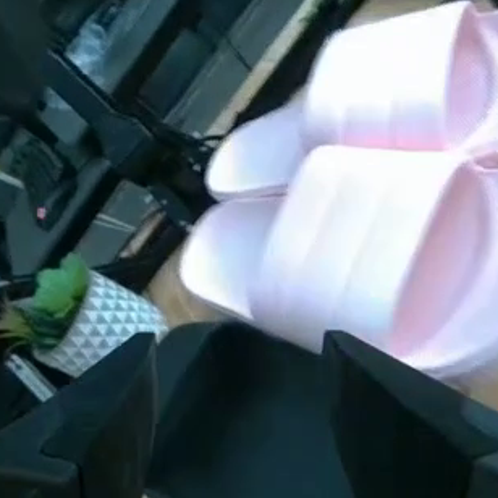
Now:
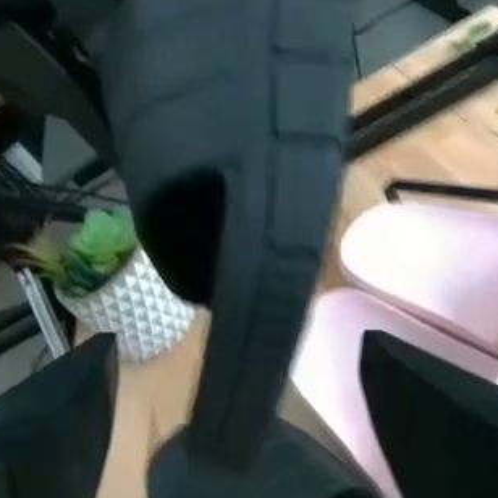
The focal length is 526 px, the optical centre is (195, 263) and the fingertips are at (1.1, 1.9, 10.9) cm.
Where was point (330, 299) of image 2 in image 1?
[208, 219]
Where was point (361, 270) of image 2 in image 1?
[223, 187]
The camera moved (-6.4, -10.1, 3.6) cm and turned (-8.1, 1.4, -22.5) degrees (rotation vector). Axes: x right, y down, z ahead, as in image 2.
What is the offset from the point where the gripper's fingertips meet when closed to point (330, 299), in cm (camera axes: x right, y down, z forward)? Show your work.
In image 1: (208, 219)
Lens distortion: small
Corrected for the turn = (208, 219) rotated by (8.1, -1.4, 22.5) degrees = (226, 151)
Shift in y = 151 - 299 = -148 px
Pixels from centre = 151 - 263 = -112 px
Depth = (focal length * move down - pixels from centre * move ahead) / shift = (526 * (-10.1) - (-112) * 3.6) / (-148) = (-5312.6 - (-403.2)) / (-148) = -4909.4 / (-148) = 33.2 cm
Right of the camera = (x - centre x) * depth / focal length = (330 - 195) * 33.2 / 526 = 8.5 cm
Down from the camera = (y - centre y) * depth / focal length = (299 - 263) * 33.2 / 526 = 2.3 cm
From the fingertips = (right, down, depth) - fingertips = (8.5, 2.3, 33.2) - (1.1, 1.9, 10.9) = (7.4, 0.4, 22.3) cm
If I closed now, would that point be between the fingertips? no
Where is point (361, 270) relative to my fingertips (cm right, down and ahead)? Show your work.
In image 1: (223, 187)
Lens distortion: small
Corrected for the turn = (223, 187) rotated by (8.1, -1.4, 22.5) degrees = (253, 126)
Shift in y = 126 - 270 = -144 px
Pixels from centre = 126 - 263 = -137 px
Depth = (focal length * move down - pixels from centre * move ahead) / shift = (526 * (-10.1) - (-137) * 3.6) / (-144) = (-5312.6 - (-493.2)) / (-144) = -4819.4 / (-144) = 33.5 cm
Right of the camera = (x - centre x) * depth / focal length = (361 - 195) * 33.5 / 526 = 10.6 cm
Down from the camera = (y - centre y) * depth / focal length = (270 - 263) * 33.5 / 526 = 0.4 cm
From the fingertips = (right, down, depth) - fingertips = (10.6, 0.4, 33.5) - (1.1, 1.9, 10.9) = (9.5, -1.5, 22.6) cm
If I closed now, would that point be between the fingertips? no
